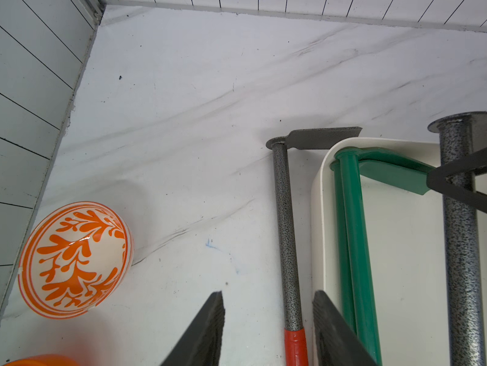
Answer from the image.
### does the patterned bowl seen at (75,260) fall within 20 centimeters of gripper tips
Nope

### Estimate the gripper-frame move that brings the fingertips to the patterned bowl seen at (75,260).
22.8 centimeters to the left / 10.7 centimeters down / 12.5 centimeters forward

